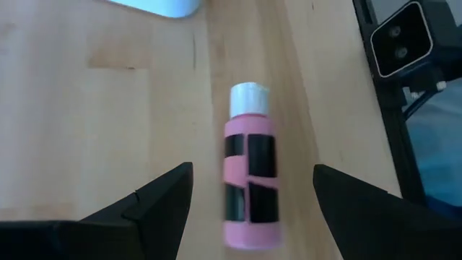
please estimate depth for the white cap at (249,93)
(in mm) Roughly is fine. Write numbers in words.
One hundred fifty-one millimetres

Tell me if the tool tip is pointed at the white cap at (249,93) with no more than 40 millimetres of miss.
Yes

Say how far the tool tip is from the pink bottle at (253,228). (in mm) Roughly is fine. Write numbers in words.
Thirty-seven millimetres

